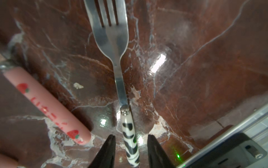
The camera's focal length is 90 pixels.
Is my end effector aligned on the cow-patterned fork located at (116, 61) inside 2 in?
no
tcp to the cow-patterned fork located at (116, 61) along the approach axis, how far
12 mm
